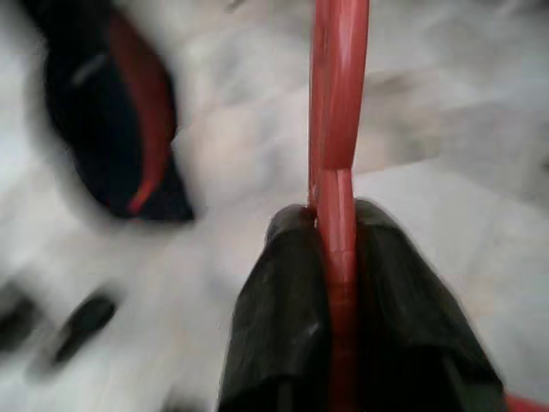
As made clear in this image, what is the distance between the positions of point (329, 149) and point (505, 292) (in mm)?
972

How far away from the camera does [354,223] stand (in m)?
0.074

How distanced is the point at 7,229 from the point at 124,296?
1.092 feet

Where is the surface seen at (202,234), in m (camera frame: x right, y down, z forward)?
(-0.178, 0.078, 0.834)

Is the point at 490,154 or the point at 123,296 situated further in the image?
the point at 490,154

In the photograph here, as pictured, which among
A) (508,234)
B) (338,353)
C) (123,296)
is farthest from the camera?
(508,234)

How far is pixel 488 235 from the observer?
0.883 metres

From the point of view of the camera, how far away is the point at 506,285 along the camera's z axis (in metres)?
0.851

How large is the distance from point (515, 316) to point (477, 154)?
16.73 inches

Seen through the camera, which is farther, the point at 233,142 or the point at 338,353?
the point at 233,142

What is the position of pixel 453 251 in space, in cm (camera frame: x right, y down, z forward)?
(43.6, 12.1, 86.2)

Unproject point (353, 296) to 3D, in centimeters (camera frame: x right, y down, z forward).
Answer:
(1.5, 1.8, 6.8)

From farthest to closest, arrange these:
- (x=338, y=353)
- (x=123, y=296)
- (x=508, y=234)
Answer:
(x=508, y=234), (x=123, y=296), (x=338, y=353)

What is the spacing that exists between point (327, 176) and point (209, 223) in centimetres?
78.7

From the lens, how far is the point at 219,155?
2.954 ft

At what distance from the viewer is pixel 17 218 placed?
0.817 meters

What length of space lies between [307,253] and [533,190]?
111.2cm

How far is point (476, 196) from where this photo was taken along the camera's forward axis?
91.6 cm

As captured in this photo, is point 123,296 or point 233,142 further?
point 233,142

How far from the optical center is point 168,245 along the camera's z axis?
2.688 ft

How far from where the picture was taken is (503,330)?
827 mm

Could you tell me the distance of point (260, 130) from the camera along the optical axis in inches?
36.82

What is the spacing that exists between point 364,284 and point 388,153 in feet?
3.044
